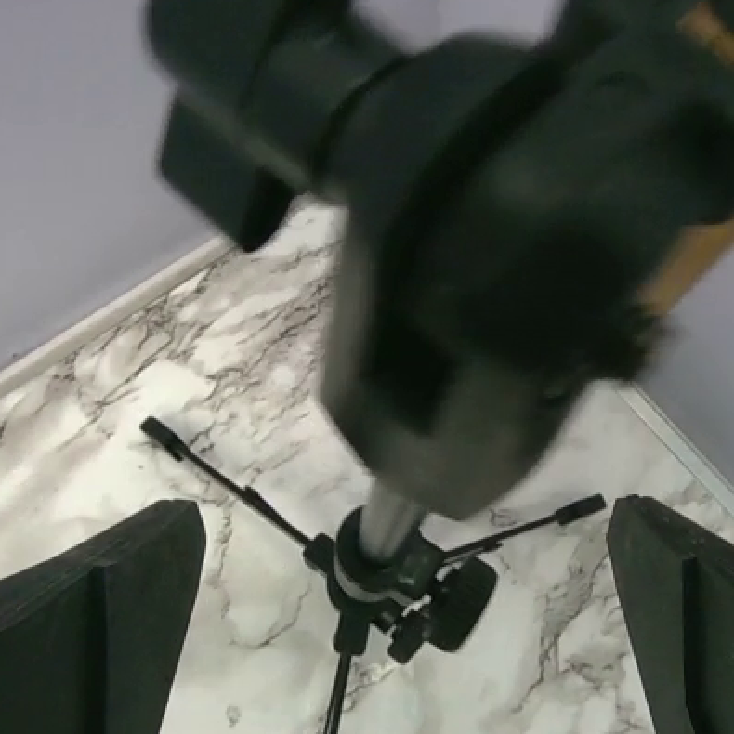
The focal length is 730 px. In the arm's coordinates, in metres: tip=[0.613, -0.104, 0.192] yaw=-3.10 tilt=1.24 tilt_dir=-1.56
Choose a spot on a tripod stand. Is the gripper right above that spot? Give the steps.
Tripod stand: pixel (383, 576)
Spot straight below the gripper: (404, 518)
Gap right in the image ≈ -0.003 m
Gap up in the image ≈ -0.010 m
Image right, in the arm's axes = (cos(yaw), sin(yaw)) = (cos(-3.10), sin(-3.10)) = (-0.999, -0.042)
Image up, in the arm's axes = (-sin(yaw), cos(yaw)) = (0.042, -0.999)
Move = gap right · image right + gap up · image up = -0.003 · (-0.999, -0.042) + (-0.010) · (0.042, -0.999) = (0.003, 0.010) m
New position = tip + move = (0.613, -0.104) + (0.003, 0.010) = (0.616, -0.094) m
Distance to move = √(0.003² + 0.010²) = 0.010 m
Lined up (within 0.02 m)? 0.010 < 0.02, so yes
